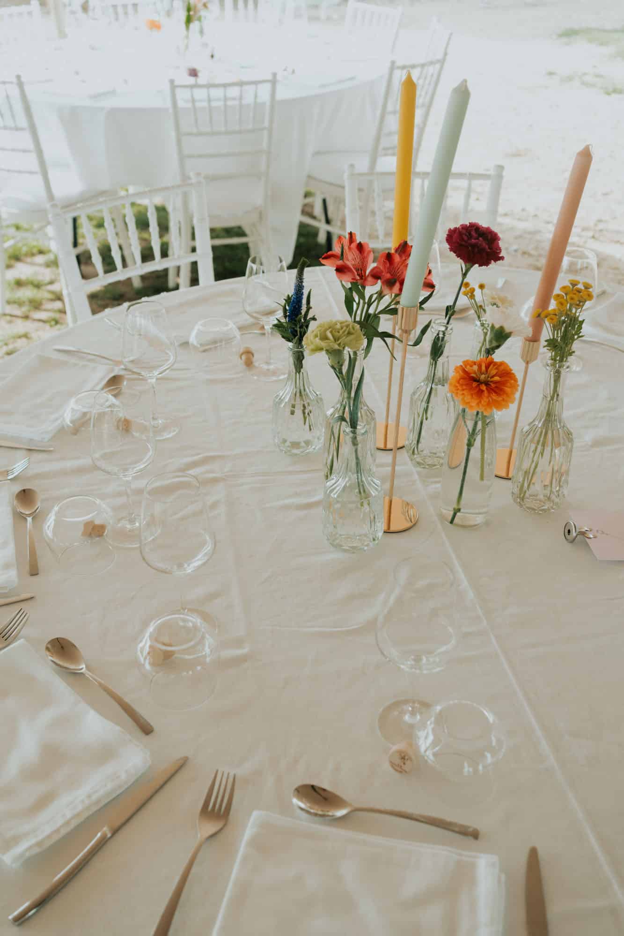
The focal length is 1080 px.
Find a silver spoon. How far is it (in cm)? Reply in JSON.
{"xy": [343, 808], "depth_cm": 101.9}
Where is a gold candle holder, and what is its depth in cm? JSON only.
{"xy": [392, 503], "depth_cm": 135.4}
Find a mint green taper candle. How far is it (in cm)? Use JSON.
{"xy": [435, 193], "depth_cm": 107.6}
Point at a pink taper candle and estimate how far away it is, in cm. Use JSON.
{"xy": [560, 236], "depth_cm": 123.7}
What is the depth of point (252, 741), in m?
1.081
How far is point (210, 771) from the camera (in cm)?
105.4
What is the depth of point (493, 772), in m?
1.050
